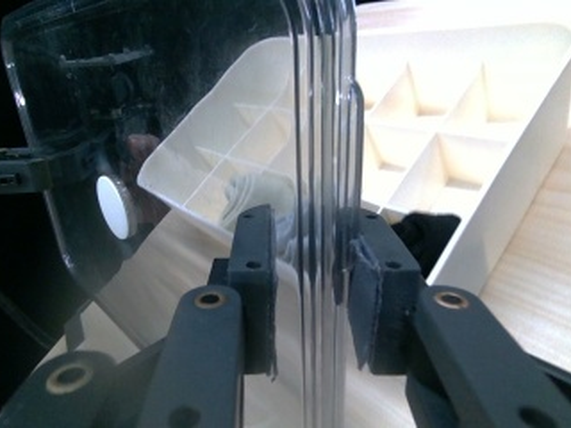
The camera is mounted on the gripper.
[INFO] extra depth of the spot at pixel (509, 316) over the spot at pixel (438, 318): 14.3 cm
[INFO] range the spot at pixel (327, 200) to the spot at pixel (143, 77): 15.6 cm
[INFO] depth reading for the spot at pixel (486, 266): 21.0 cm
[INFO] nearest pick (the spot at pixel (143, 77), the spot at pixel (425, 352)): The spot at pixel (425, 352)
[INFO] viewer distance to the spot at pixel (327, 200): 8.6 cm
[INFO] lens-to-spot at pixel (432, 334) distance: 6.5 cm
